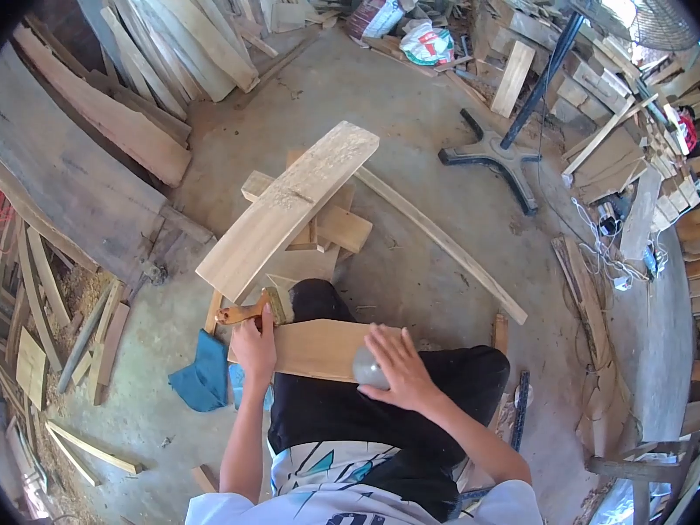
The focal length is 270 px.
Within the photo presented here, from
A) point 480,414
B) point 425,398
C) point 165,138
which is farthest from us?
point 165,138

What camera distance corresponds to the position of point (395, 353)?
46.1 cm

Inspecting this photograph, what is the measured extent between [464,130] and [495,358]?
3.274 feet

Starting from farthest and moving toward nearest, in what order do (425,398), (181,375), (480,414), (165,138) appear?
1. (165,138)
2. (181,375)
3. (480,414)
4. (425,398)

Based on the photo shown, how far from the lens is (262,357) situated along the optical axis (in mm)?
410

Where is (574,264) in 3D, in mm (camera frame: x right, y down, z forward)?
(903, 4, 810)

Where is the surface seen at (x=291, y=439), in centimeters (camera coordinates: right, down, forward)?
(-11.2, 33.4, 42.1)

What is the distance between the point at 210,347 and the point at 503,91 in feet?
5.608

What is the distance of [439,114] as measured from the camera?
3.613 feet

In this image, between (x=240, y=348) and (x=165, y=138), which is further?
(x=165, y=138)

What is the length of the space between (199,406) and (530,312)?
1.100 metres

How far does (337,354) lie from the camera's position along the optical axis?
1.555 ft

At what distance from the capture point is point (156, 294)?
0.721 m

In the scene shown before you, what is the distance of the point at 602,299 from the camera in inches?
32.37

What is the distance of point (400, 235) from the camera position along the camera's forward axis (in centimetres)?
84.6

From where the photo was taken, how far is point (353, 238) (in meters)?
0.614

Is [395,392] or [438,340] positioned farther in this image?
[438,340]

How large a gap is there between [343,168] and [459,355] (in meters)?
0.536

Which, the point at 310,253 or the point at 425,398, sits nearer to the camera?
the point at 425,398

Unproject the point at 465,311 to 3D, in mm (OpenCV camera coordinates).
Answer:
(354, 151, 767)

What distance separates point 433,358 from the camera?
24.19 inches

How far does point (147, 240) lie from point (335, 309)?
724mm

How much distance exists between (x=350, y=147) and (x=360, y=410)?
22.99 inches
